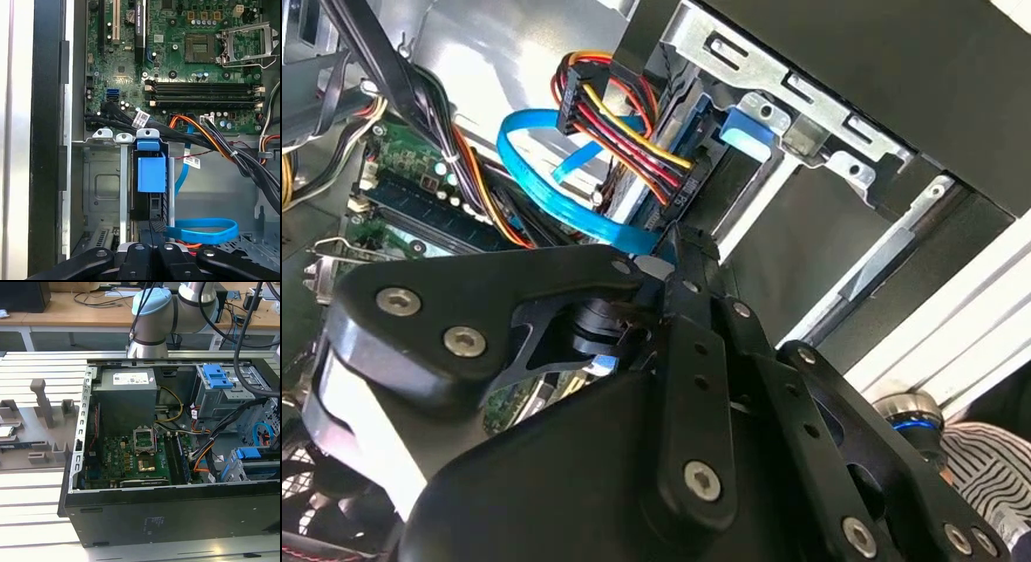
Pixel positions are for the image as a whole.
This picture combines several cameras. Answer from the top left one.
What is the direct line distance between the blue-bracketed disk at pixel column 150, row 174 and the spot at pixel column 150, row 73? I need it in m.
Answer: 0.190 m
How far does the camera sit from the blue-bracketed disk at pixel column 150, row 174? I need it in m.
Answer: 0.173 m
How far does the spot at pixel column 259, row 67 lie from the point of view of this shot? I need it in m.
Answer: 0.325 m
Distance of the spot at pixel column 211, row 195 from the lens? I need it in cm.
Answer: 33.4 cm
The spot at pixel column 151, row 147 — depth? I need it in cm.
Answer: 17.3 cm
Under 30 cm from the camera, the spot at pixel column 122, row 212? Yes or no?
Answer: Yes
